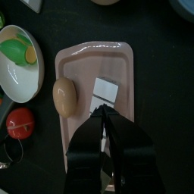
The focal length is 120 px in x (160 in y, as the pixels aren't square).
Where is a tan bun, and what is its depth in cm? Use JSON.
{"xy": [65, 96], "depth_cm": 22.1}
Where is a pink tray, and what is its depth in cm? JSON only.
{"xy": [95, 50], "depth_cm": 21.6}
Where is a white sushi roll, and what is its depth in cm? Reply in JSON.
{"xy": [105, 91], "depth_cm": 19.6}
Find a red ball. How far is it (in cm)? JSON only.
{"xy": [19, 121], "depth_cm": 26.3}
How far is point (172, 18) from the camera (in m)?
0.183
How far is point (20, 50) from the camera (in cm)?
23.7
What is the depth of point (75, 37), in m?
0.235
